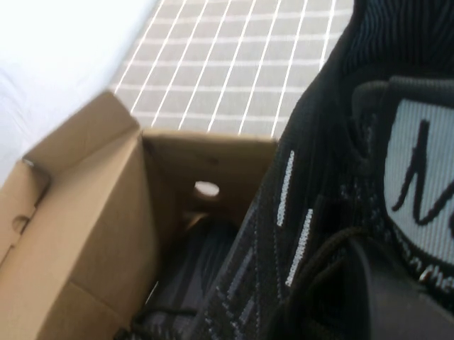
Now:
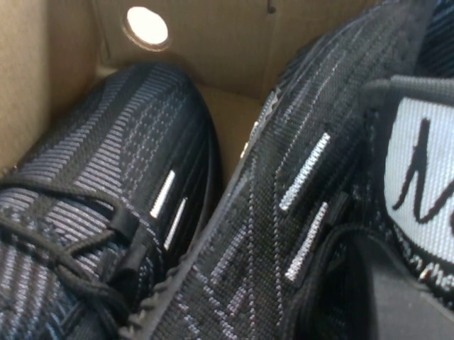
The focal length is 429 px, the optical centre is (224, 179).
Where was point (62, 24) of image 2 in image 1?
[161, 204]
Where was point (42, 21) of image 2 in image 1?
[151, 209]
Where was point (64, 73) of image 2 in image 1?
[166, 227]
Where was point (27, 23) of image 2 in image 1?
[145, 214]
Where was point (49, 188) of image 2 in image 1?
[170, 309]
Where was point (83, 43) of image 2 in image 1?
[173, 206]
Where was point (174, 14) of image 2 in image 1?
[219, 185]
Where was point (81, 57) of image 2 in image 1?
[173, 214]
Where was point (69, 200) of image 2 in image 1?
[181, 313]
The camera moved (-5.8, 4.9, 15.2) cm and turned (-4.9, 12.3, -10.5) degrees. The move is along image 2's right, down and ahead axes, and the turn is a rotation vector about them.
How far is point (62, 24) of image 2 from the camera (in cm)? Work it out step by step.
In image 1: (161, 204)
Lens distortion: small
With the camera's turn undone = (161, 204) rotated by (4.9, -12.3, 10.5) degrees = (62, 146)
Shift in y = 146 - 24 = 122 px
Pixels from centre = 146 - 179 = -33 px
Depth = (focal length * move down - pixels from centre * move ahead) / shift = (429 * 4.9 - (-33) * 15.2) / 122 = (2102.1 - (-501.6)) / 122 = 2603.7 / 122 = 21.3 cm
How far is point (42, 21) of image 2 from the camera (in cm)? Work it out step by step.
In image 1: (151, 209)
Lens distortion: small
With the camera's turn undone = (151, 209) rotated by (4.9, -12.3, 10.5) degrees = (50, 150)
Shift in y = 150 - 21 = 129 px
Pixels from centre = 150 - 179 = -29 px
Depth = (focal length * move down - pixels from centre * move ahead) / shift = (429 * 4.9 - (-29) * 15.2) / 129 = (2102.1 - (-440.8)) / 129 = 2542.9 / 129 = 19.7 cm
